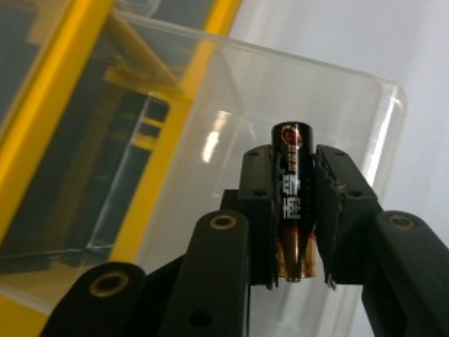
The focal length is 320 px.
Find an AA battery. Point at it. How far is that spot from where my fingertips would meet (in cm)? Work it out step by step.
Where the fingertips would meet: at (290, 183), depth: about 11.4 cm
AA battery: at (292, 142), depth: about 10.1 cm
Ahead = object depth - fingertip depth = 10.1 - 11.4 = -1.3 cm
Right of the fingertips: about 0.0 cm
Down from the fingertips: about -1.4 cm
Distance = sqrt(ahead^2 + right^2 + down^2) = sqrt((-1.3)^2 + 0.0^2 + (-1.4)^2) = 1.9 cm
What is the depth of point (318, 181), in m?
0.095
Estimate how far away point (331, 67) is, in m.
0.122
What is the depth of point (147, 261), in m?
0.209
